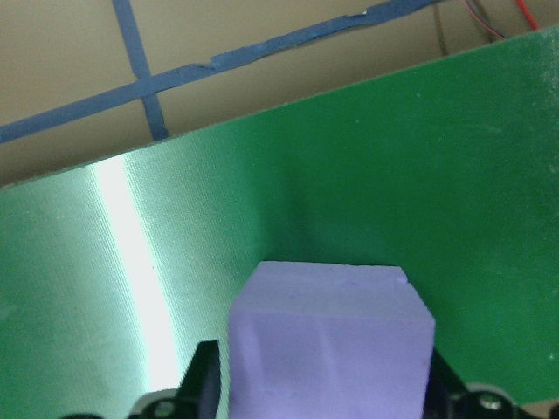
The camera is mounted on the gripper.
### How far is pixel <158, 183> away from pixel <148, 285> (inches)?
Approximately 1.8 in.

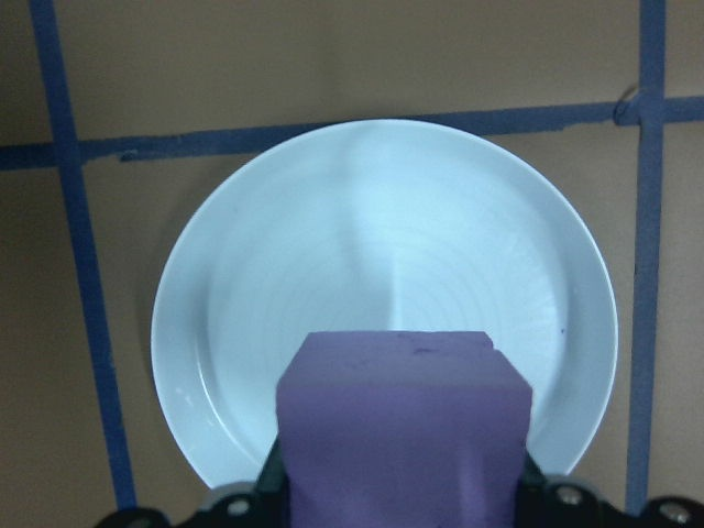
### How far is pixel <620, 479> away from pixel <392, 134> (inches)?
Approximately 7.5 in.

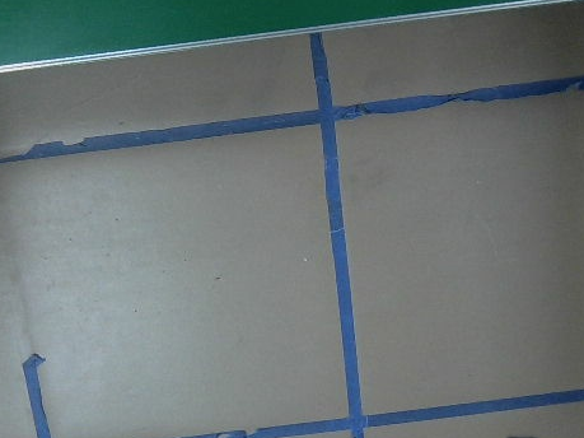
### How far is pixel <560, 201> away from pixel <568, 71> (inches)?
Approximately 3.7 in.

